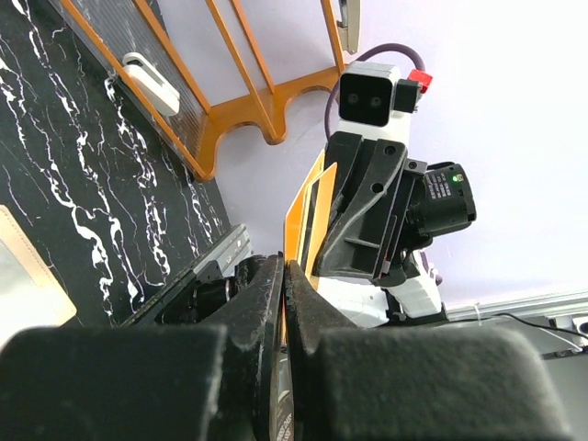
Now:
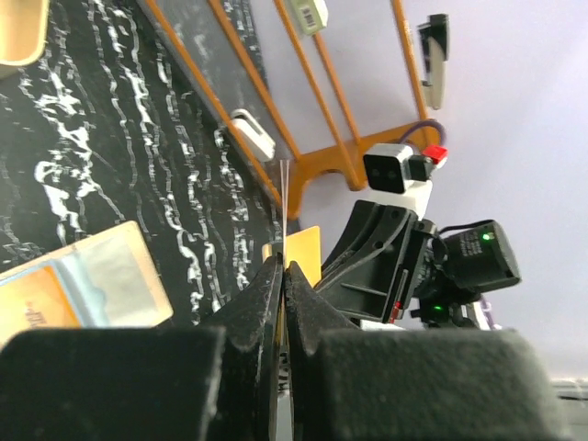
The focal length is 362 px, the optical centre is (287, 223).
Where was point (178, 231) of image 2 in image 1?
[71, 209]
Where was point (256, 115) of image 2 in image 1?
[154, 60]
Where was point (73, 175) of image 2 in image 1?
out of view
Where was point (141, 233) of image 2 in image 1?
[18, 218]
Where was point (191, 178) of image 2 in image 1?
[80, 141]
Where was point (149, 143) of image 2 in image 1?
[10, 98]
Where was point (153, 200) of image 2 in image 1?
[30, 173]
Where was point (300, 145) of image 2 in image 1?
[209, 96]
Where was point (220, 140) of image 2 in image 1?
[111, 91]
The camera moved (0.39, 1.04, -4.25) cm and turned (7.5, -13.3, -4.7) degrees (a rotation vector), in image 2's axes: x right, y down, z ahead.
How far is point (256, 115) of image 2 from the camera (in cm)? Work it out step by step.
Match in image 1: (154, 60)
Lens distortion: small
With the camera's turn undone = (154, 60) rotated by (-7.5, 13.3, 4.7) degrees = (258, 115)
Shift in x = 258 - 256 = 2 px, too small to triangulate
Depth by eye ~ 68.2 cm
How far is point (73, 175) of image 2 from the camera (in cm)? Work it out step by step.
Match in image 1: out of view, so can't triangulate
Depth by eye ~ 32.3 cm
